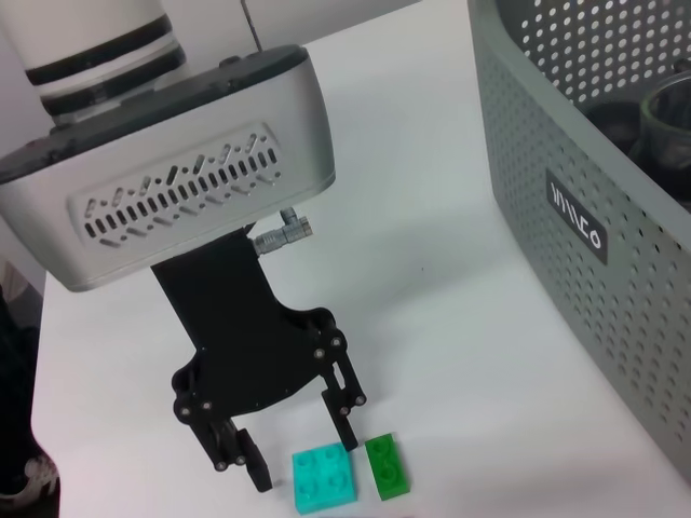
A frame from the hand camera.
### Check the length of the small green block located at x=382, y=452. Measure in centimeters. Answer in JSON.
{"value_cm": 3.2}

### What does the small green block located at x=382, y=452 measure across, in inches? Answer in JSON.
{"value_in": 0.6}

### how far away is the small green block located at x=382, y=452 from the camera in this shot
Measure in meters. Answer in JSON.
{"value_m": 0.349}

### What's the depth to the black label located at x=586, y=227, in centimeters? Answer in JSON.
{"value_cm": 29.7}

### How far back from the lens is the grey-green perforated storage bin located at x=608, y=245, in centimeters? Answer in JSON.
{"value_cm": 28.2}

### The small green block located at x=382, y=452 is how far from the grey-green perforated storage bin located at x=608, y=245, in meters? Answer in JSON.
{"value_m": 0.158}

